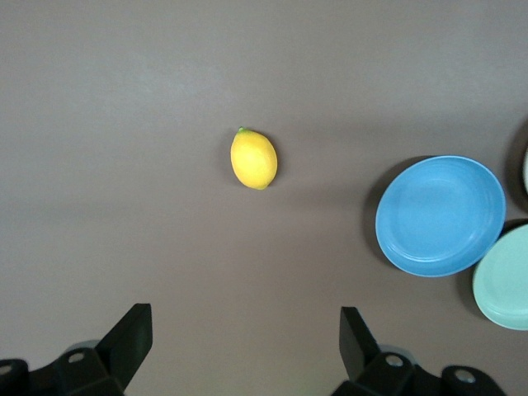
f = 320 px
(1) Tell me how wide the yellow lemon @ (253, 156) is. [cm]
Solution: ~6.8 centimeters
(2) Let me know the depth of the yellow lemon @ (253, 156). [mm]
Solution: ~434 millimeters
